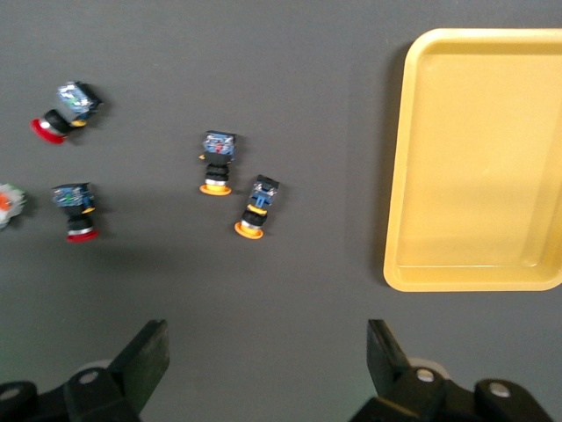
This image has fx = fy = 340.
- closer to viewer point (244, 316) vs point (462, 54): point (462, 54)
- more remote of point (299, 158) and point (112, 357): point (112, 357)
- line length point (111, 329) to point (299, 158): 40.4 centimeters
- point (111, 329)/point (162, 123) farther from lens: point (111, 329)
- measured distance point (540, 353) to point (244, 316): 48.7 centimeters
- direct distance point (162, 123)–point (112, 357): 39.7 centimeters
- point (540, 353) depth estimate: 55.1 centimeters
